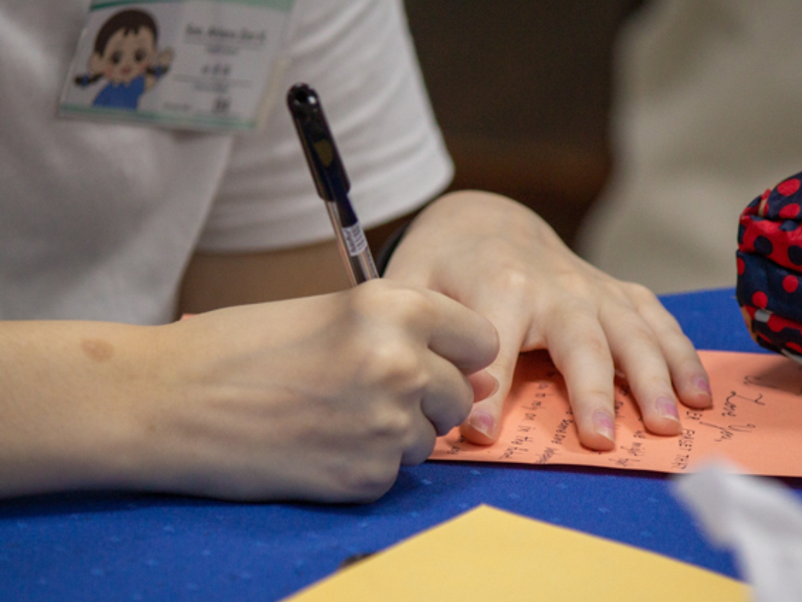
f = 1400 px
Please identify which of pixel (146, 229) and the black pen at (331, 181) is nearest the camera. the black pen at (331, 181)
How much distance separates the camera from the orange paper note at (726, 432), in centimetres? 48.1 centimetres
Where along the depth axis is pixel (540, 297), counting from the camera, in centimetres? 53.6 centimetres
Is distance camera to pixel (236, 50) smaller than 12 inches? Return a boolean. false
